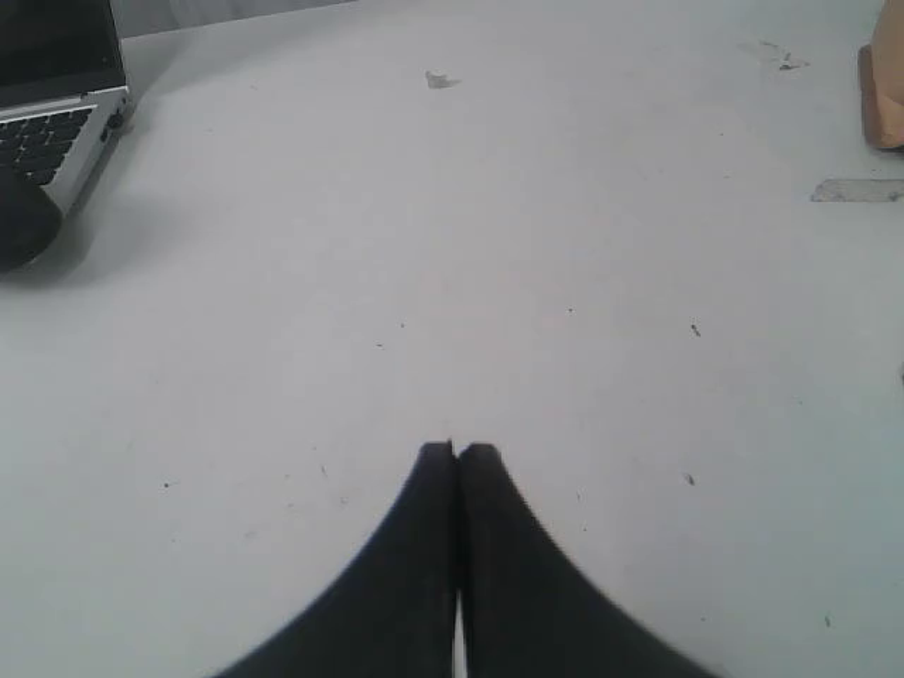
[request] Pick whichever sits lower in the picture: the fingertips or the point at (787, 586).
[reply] The point at (787, 586)
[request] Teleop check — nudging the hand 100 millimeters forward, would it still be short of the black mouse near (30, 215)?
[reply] Yes
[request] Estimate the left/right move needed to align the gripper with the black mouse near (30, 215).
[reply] Left: 248 millimeters
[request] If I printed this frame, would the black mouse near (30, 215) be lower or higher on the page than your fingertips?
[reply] Higher
